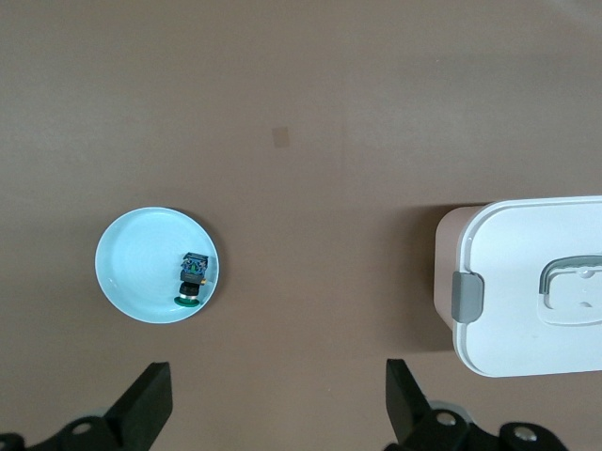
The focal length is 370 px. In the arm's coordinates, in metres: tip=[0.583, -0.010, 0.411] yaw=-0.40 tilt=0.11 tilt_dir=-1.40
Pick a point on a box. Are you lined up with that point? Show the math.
Box: at (527, 287)
Where the gripper would land: (281, 221)
Gap right in the picture ≈ 0.305 m
Gap up in the picture ≈ -0.069 m
Picture right, in the arm's axes = (cos(yaw), sin(yaw)) = (cos(-0.40), sin(-0.40)) = (0.921, -0.389)
Picture up, in the arm's axes = (-sin(yaw), cos(yaw)) = (0.389, 0.921)
Move = gap right × picture right + gap up × picture up = 0.305 × (0.921, -0.389) + (-0.069) × (0.389, 0.921) = (0.254, -0.182) m
Target = tip + move = (0.583, -0.010) + (0.254, -0.182) = (0.837, -0.192) m
Length of the move = √(0.254² + (-0.182)²) = 0.312 m
Lined up (within 0.02 m)? 0.312 ≥ 0.02, so no
